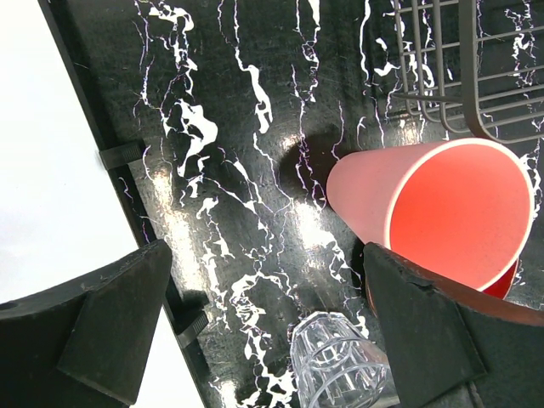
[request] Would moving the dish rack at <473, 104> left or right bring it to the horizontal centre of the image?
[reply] left
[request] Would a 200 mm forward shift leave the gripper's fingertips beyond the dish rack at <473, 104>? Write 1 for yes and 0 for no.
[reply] 1
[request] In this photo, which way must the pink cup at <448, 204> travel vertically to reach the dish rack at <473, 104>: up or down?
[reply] up
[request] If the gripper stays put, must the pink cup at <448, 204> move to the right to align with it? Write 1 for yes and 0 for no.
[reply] 0
